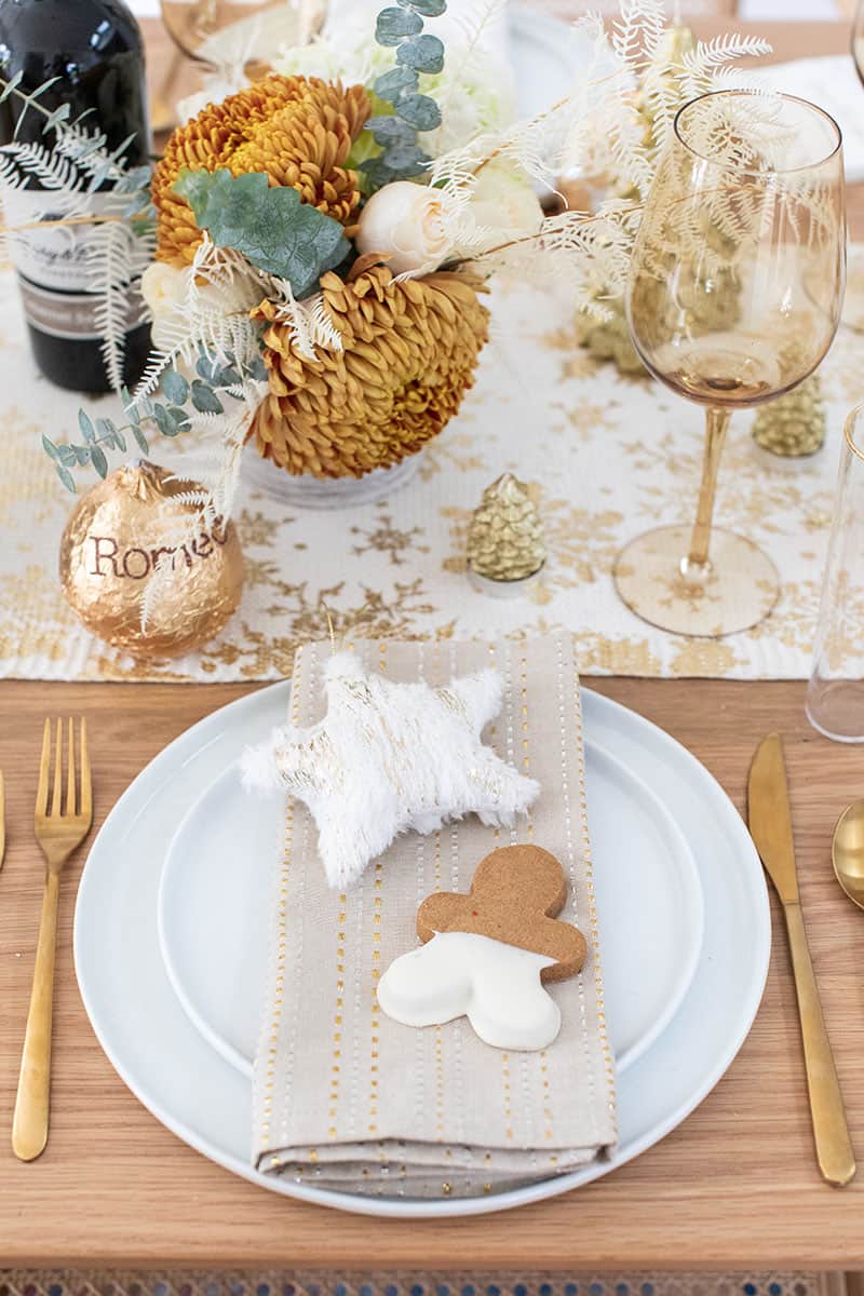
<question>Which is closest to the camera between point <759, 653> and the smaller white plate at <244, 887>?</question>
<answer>smaller white plate at <244, 887></answer>
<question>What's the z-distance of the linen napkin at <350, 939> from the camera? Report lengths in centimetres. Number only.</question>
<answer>72.8</answer>
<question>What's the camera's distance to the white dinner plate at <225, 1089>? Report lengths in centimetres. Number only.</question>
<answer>70.8</answer>
